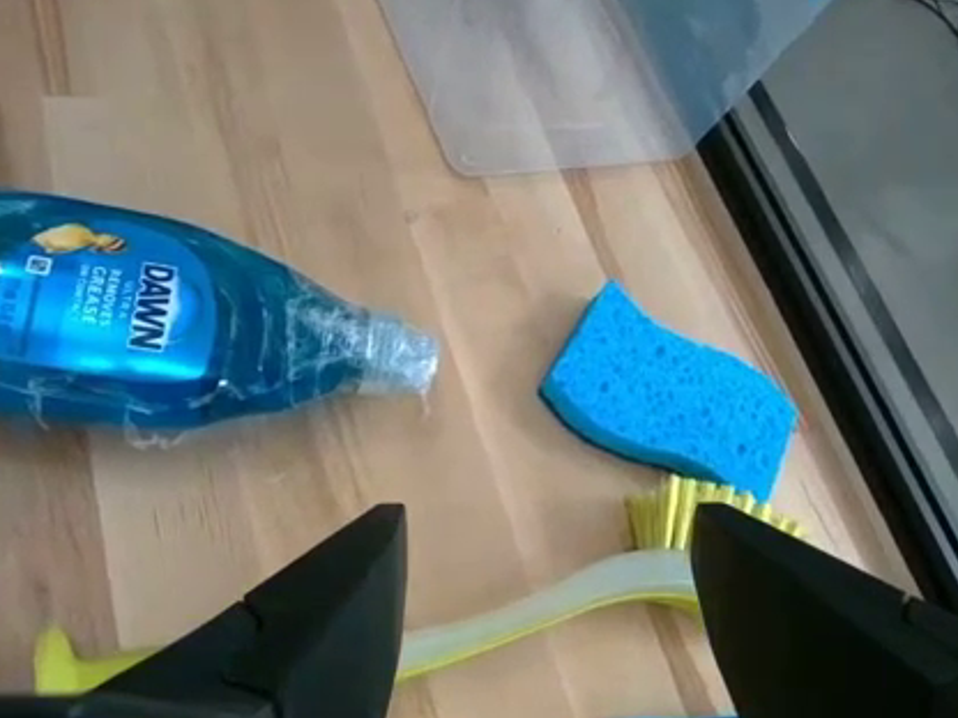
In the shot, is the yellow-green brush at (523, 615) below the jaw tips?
Yes.
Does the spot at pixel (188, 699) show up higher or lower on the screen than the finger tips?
Lower.
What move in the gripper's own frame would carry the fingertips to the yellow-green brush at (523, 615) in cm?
Left 0.0 centimetres / down 9.9 centimetres / forward 11.5 centimetres.
